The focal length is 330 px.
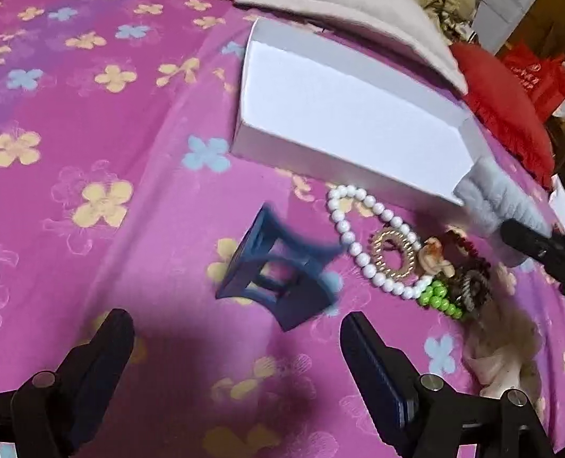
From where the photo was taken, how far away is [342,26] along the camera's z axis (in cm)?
45.7

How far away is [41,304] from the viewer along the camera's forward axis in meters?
0.136

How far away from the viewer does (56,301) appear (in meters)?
0.140

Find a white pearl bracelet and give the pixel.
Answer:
(357, 236)

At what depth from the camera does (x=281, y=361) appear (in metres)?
0.174

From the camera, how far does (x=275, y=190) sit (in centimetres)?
23.5

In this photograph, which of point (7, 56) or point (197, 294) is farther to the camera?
point (7, 56)

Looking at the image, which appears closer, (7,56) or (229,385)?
(229,385)

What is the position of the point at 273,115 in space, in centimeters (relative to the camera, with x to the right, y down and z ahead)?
(-0.6, -10.1, 27.9)

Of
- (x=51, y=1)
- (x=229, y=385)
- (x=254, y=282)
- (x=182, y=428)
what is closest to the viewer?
(x=182, y=428)

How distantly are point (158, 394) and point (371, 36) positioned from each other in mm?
561

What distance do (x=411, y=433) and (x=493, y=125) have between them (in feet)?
2.160

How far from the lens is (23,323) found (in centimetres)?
12.6

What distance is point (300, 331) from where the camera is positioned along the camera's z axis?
0.617 ft

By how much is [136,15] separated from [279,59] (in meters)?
0.185

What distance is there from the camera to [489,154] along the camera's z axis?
382mm

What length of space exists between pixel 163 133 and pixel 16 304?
15.4 centimetres

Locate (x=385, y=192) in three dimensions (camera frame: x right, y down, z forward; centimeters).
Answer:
(8.5, -3.0, 25.9)
